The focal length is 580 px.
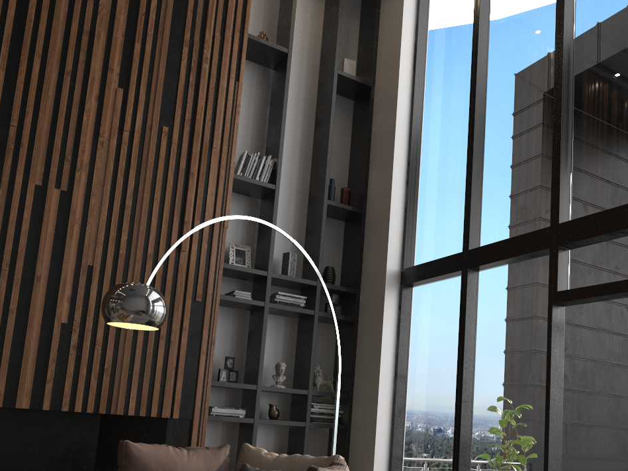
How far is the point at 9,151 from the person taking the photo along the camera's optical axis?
14.2ft

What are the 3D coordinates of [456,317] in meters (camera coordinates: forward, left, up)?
(4.75, -1.19, -0.67)

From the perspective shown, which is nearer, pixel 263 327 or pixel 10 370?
pixel 10 370

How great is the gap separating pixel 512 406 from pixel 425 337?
1168mm

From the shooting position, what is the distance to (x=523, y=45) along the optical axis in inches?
191

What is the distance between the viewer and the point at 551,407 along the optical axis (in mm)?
3614

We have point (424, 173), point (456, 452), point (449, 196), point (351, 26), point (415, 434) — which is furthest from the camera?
point (351, 26)

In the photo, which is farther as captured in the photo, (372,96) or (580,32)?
(372,96)

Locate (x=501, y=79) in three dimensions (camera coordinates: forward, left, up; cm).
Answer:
(498, -153, 125)

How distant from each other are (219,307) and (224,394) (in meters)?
0.79

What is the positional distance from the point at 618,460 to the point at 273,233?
557cm

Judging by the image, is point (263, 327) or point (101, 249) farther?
point (263, 327)

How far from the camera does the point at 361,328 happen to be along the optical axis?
5496 millimetres

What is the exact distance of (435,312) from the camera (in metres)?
5.01

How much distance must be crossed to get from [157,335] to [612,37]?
12.6ft

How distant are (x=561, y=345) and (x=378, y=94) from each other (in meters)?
3.39

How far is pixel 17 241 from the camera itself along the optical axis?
419 centimetres

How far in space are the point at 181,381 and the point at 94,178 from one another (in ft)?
5.51

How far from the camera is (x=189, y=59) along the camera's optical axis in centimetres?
519

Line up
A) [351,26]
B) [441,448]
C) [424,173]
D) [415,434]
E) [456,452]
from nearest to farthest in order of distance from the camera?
[456,452]
[441,448]
[415,434]
[424,173]
[351,26]

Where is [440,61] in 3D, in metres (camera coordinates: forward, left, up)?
(5.83, -1.20, 1.61)

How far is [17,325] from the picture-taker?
4051 millimetres

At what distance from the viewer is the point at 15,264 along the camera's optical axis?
4.15 metres
